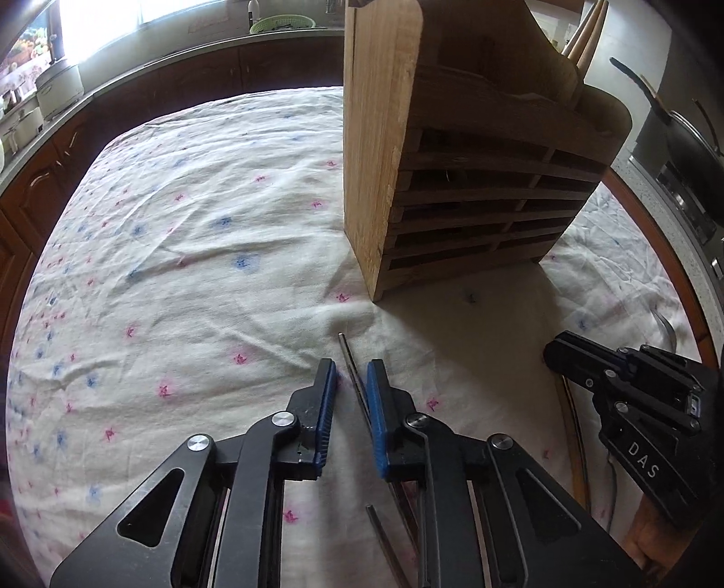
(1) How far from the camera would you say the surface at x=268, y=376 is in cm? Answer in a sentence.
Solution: From where the picture was taken, the surface at x=268, y=376 is about 12.0 centimeters away.
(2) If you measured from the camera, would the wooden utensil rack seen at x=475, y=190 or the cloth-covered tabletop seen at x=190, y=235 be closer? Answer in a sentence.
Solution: Measured from the camera, the closer of the wooden utensil rack seen at x=475, y=190 and the cloth-covered tabletop seen at x=190, y=235 is the wooden utensil rack.
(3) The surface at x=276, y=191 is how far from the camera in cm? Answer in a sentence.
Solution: In camera coordinates, the surface at x=276, y=191 has a depth of 18.6 centimeters.
